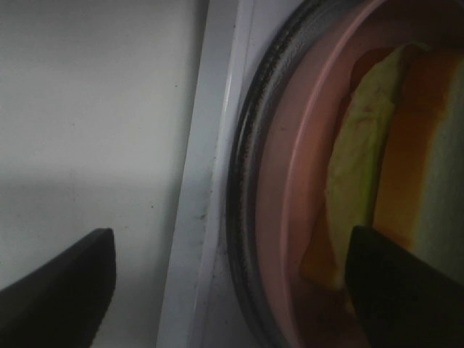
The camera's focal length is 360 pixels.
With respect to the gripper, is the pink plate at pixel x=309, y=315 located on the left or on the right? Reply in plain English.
With respect to the fingers, the pink plate is located on the right.
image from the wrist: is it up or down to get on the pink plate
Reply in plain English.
For the jaws to point directly at the pink plate, the camera frame direction is down.
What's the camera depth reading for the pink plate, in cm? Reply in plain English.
The z-distance from the camera to the pink plate is 18.2 cm.
